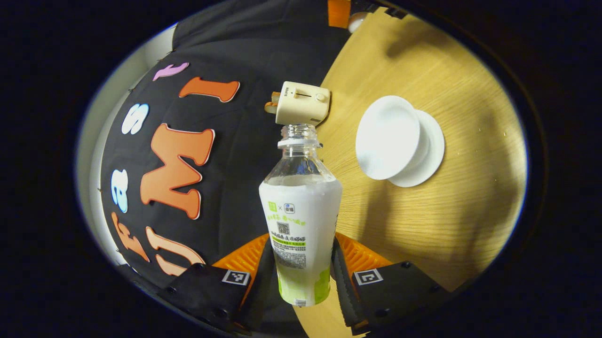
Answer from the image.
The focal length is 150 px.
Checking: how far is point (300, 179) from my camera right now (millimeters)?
88mm
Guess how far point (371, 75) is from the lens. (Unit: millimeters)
206mm
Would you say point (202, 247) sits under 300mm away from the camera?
no
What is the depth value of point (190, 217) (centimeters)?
41.3cm
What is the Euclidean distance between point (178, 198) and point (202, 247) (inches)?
8.7in
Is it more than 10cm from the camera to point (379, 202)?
yes
